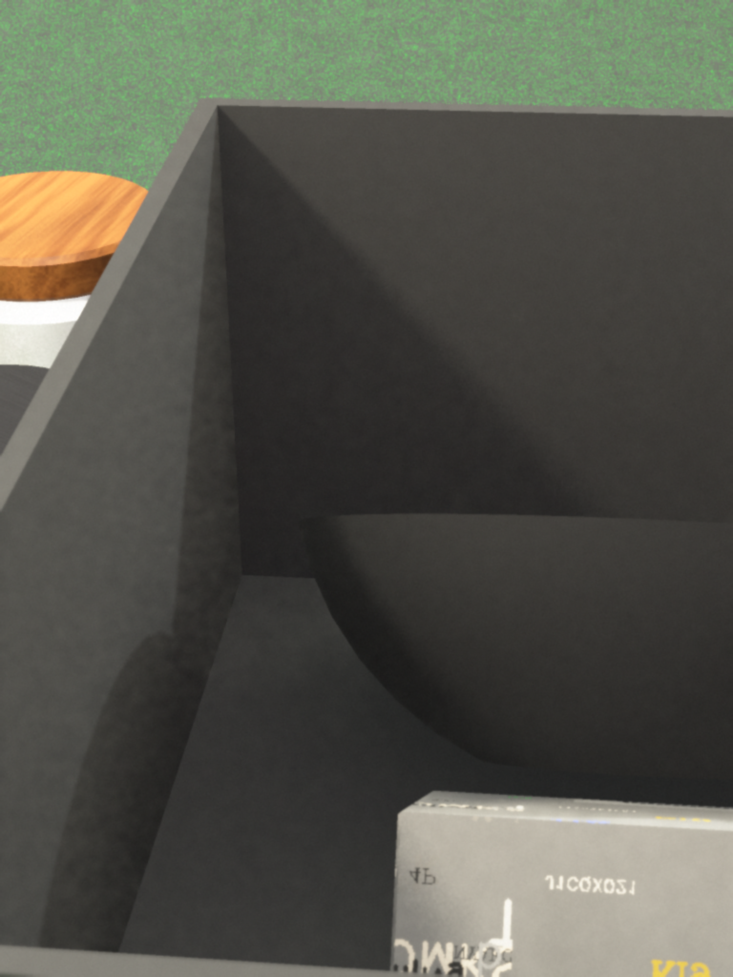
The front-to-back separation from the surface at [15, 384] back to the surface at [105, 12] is 3930 millimeters.
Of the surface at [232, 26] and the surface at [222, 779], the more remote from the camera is the surface at [232, 26].
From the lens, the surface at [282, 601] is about 756 millimeters away.
